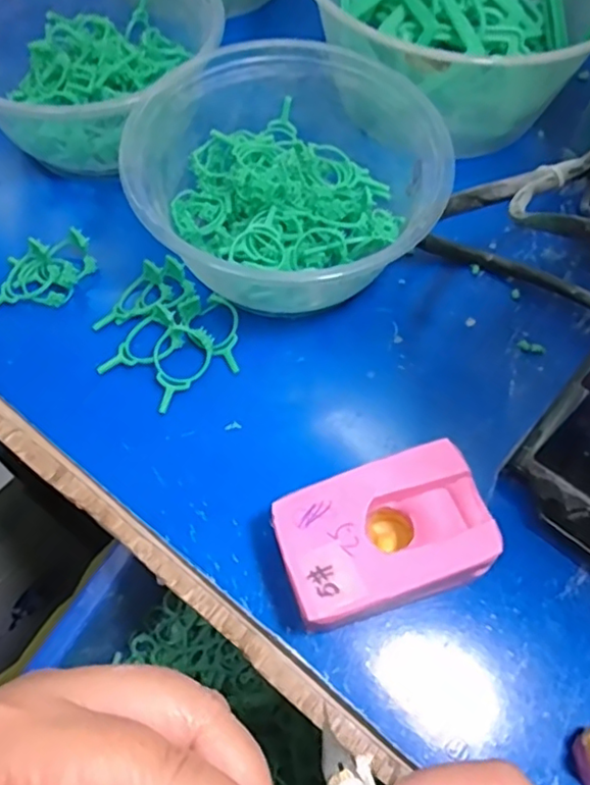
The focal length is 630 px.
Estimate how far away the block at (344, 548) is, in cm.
22.8
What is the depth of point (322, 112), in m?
0.262
